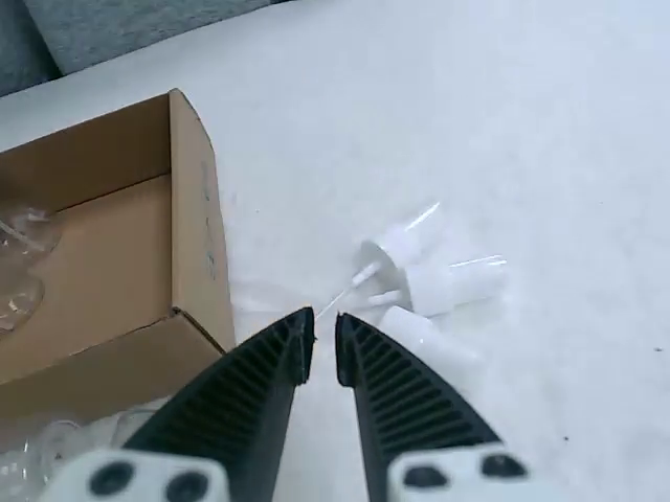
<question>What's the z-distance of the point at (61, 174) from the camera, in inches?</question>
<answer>11.2 in</answer>
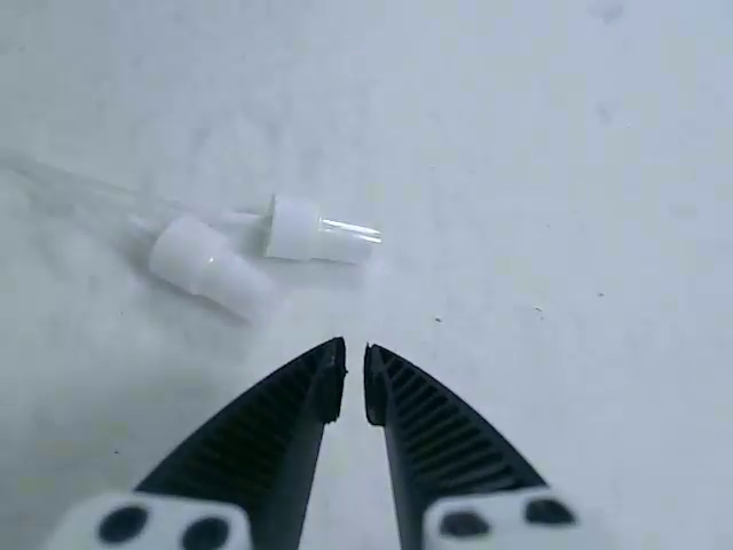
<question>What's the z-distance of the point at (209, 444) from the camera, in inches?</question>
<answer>3.8 in</answer>
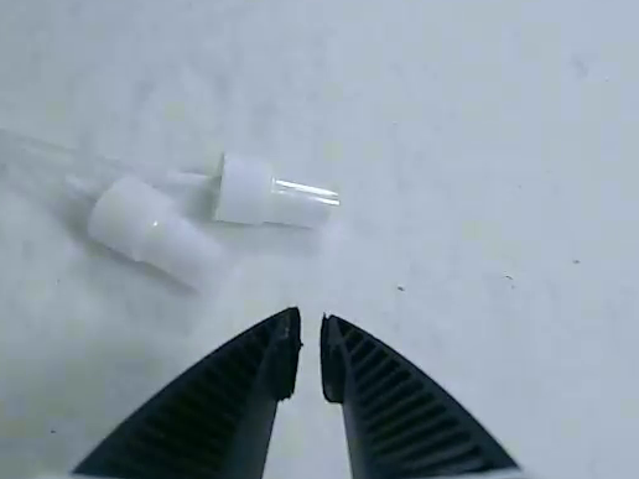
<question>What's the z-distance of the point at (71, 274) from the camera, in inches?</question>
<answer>7.8 in</answer>
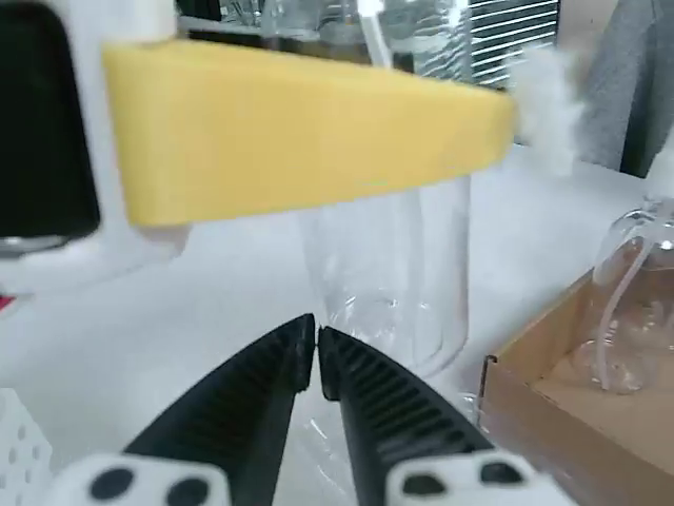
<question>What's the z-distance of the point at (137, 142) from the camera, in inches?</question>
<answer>2.8 in</answer>
